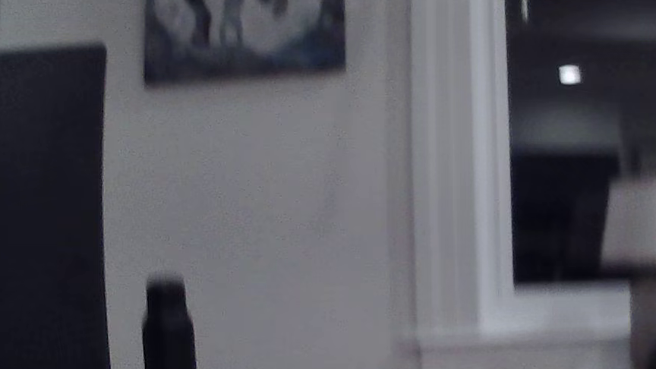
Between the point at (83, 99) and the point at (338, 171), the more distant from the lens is the point at (338, 171).
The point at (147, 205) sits 2.08 m from the camera.
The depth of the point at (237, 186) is 2.07 m.
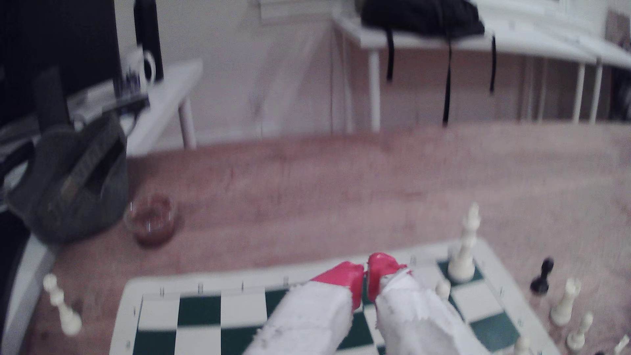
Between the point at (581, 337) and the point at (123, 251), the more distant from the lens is the point at (123, 251).
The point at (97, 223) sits 0.37 m from the camera.
